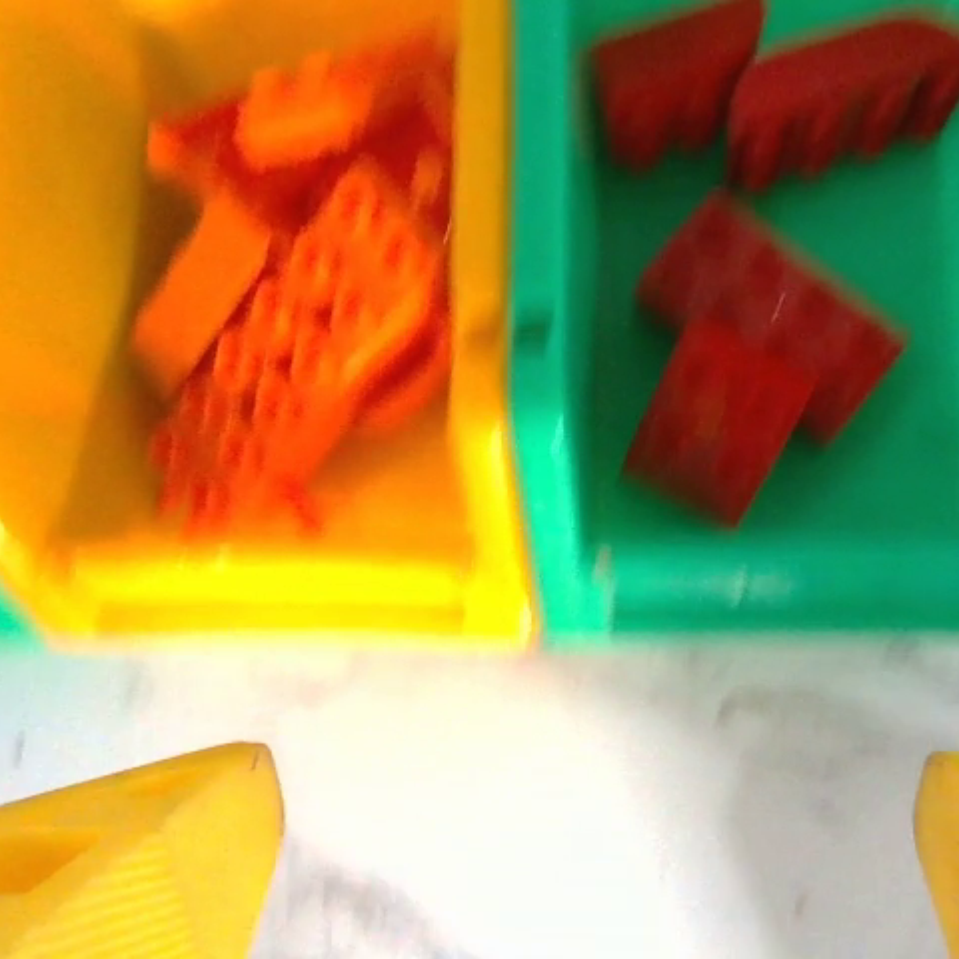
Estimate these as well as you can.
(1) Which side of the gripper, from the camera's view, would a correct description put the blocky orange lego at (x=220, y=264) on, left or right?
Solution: Left
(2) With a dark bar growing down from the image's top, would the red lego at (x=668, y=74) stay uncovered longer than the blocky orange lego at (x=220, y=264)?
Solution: No
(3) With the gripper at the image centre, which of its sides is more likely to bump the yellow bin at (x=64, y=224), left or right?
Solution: Left
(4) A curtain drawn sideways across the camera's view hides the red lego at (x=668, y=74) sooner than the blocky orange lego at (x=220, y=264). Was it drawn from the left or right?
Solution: Right
